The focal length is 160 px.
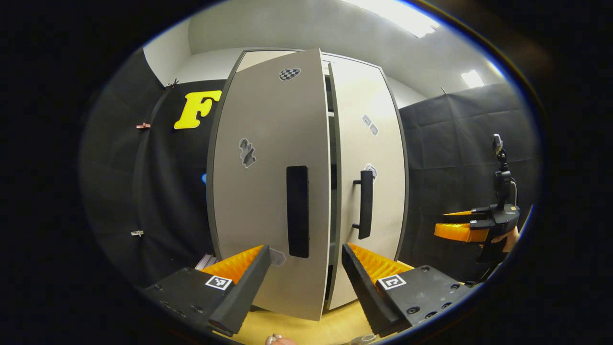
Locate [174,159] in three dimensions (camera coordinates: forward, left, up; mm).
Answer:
(641, 761, 97)

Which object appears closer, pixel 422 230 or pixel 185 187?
pixel 185 187

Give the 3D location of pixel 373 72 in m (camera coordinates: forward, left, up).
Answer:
(0.461, -0.282, 0.486)

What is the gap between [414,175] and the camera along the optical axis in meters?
1.227

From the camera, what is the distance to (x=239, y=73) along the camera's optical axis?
354 millimetres

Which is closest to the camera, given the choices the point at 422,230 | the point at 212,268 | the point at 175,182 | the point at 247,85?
the point at 212,268

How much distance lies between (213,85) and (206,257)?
115.7 centimetres

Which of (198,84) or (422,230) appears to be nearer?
(198,84)

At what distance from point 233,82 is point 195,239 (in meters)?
0.926

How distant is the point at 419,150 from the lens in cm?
116.8

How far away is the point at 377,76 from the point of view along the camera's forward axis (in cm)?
46.4

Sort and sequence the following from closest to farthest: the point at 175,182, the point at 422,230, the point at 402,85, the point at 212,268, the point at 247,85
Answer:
the point at 212,268 < the point at 247,85 < the point at 175,182 < the point at 422,230 < the point at 402,85

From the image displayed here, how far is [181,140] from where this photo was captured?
0.662 m

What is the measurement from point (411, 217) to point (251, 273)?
1.614m

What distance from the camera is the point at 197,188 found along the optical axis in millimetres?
702

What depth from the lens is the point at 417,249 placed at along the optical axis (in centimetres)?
106.5

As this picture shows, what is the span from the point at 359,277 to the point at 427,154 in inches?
59.85

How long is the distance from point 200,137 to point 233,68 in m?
0.550

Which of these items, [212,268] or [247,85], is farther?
[247,85]

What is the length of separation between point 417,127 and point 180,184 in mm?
1939

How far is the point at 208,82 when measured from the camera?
72.2 cm

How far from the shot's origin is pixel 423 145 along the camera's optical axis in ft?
3.684

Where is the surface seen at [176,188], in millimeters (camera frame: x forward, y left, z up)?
(640, 739, -90)
